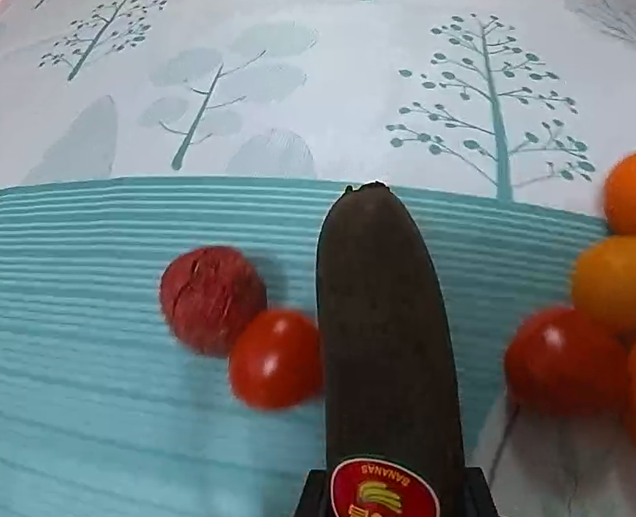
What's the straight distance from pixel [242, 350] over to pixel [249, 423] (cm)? 2.6cm
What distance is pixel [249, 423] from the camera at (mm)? 134mm
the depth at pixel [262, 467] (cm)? 12.8cm
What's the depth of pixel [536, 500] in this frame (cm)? 11.3cm
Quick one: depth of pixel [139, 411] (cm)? 14.0cm
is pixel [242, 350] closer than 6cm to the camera No
